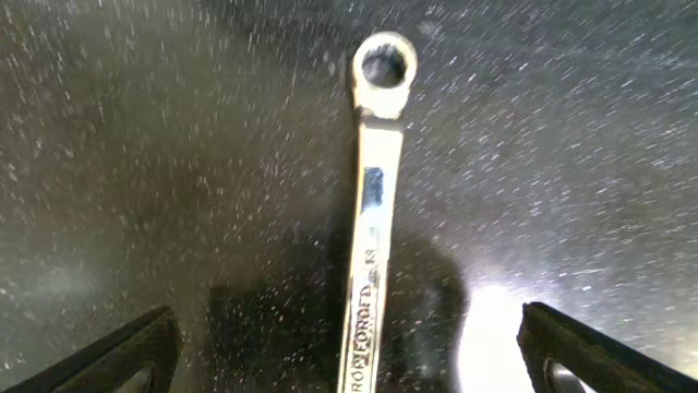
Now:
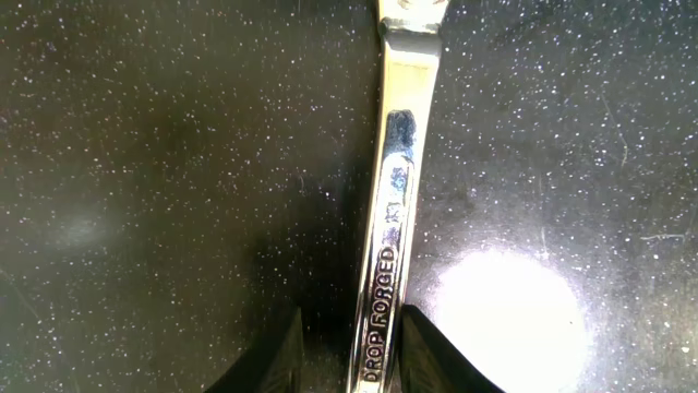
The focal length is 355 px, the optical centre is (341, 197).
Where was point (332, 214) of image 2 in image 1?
[320, 259]
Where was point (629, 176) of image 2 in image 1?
[558, 223]
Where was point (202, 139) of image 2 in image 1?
[212, 199]
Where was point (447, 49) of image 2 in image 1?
[409, 127]
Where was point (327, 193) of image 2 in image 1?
[317, 242]
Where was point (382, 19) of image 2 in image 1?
[356, 107]
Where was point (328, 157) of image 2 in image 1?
[317, 213]
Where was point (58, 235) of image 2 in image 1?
[85, 282]
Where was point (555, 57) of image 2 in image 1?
[493, 131]
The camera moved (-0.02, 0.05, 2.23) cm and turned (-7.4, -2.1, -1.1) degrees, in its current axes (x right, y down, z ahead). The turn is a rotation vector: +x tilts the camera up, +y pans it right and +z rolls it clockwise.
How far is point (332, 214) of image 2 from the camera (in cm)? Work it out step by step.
In image 1: (320, 259)
Lens distortion: small
Without the rotation = (320, 259) rotated by (7.4, 2.1, 1.1) degrees = (333, 212)
Shift in y = 212 − 214 = -2 px, too small to triangulate
Estimated depth ≈ 10.0 cm
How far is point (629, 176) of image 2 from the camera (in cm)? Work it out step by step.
In image 1: (558, 223)
Lens distortion: small
Without the rotation = (558, 223) rotated by (7.4, 2.1, 1.1) degrees = (576, 182)
Shift in x = 576 − 629 = -53 px
Pixels from centre = 576 − 341 = 235 px
Depth = (focal length × move right − pixels from centre × move ahead) / shift = (355 × (-0.02) − 235 × 2.23) / (-53) = (-7.1 − 524.05) / (-53) = -531.15 / (-53) = 10.0 cm
